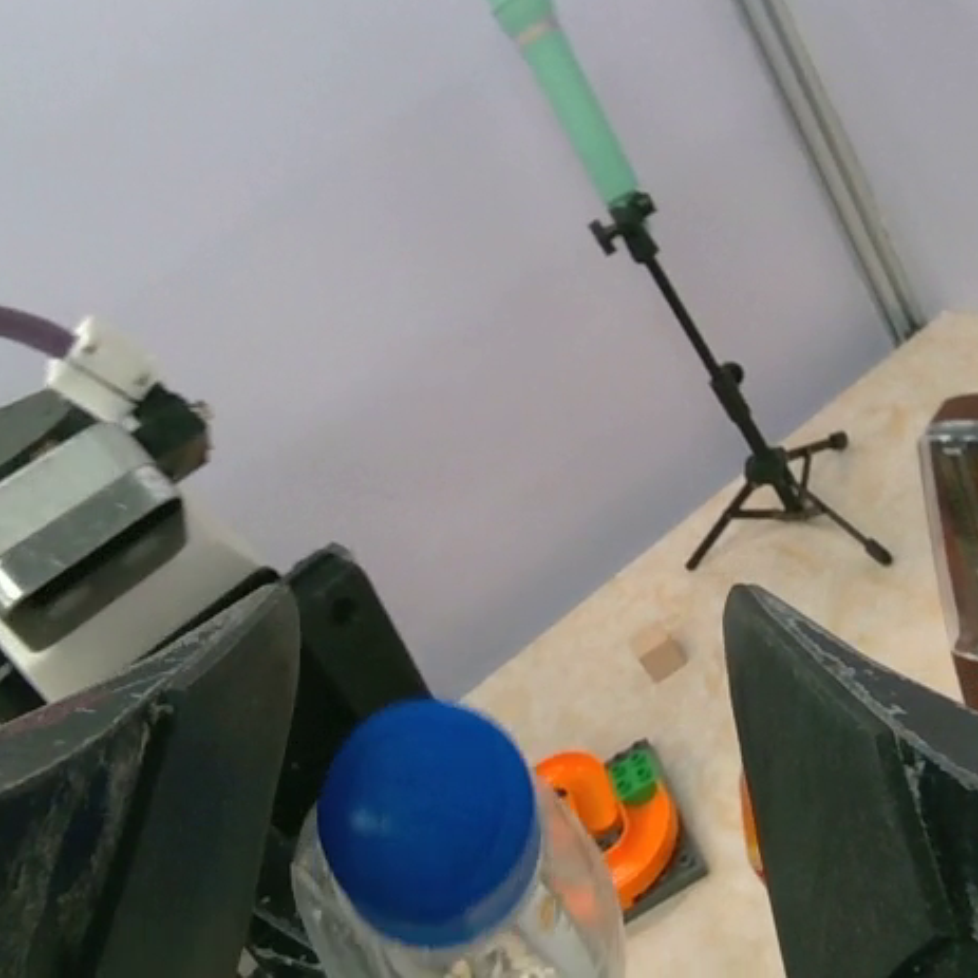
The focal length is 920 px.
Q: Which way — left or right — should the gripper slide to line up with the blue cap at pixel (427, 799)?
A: left
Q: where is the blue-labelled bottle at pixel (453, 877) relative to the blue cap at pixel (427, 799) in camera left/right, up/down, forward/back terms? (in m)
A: 0.004 right, 0.009 down and 0.003 back
